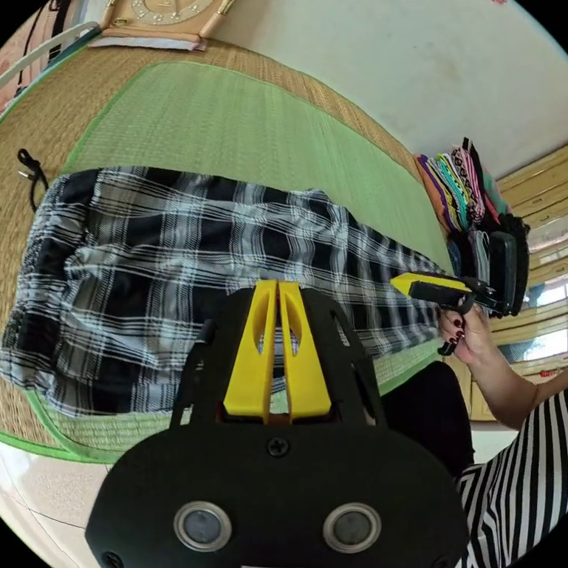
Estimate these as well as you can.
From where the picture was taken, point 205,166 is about 23.8 centimeters away.
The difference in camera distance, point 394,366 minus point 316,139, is -8.2 centimeters.
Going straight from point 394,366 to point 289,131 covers 48.4 centimeters.
